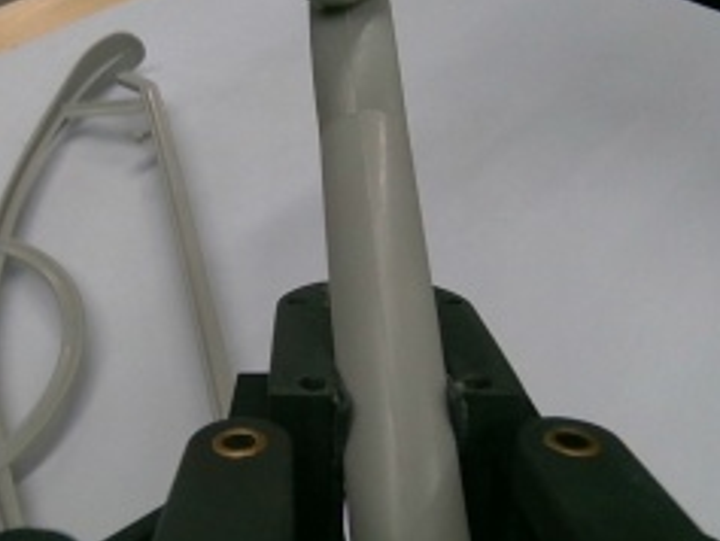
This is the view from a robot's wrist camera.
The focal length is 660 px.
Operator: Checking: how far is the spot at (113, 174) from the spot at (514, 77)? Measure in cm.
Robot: 25.9 cm
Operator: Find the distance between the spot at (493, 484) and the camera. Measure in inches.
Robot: 3.2 in
